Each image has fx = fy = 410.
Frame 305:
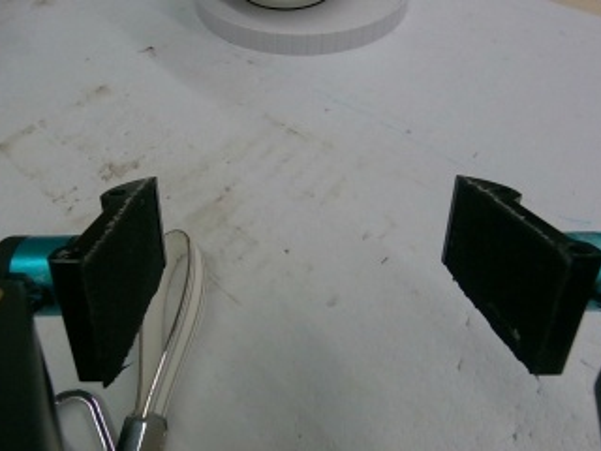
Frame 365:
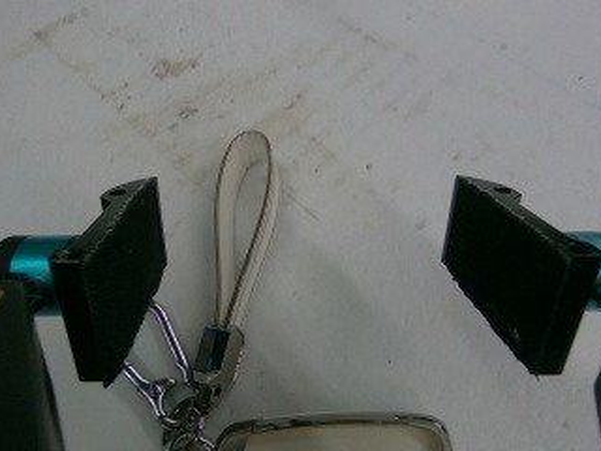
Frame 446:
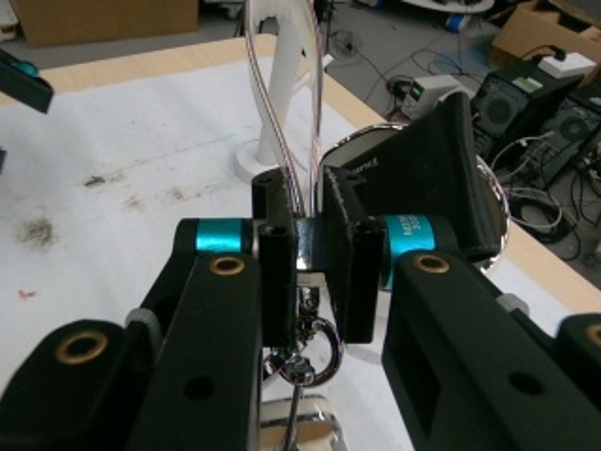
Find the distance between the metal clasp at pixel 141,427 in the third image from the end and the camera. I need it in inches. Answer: Around 5.4 inches.
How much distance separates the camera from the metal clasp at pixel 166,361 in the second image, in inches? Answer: Around 5.1 inches.
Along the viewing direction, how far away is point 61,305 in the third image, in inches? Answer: Around 10.4 inches.
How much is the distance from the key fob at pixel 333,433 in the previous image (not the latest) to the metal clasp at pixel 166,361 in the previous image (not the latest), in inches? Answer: Around 2.2 inches.
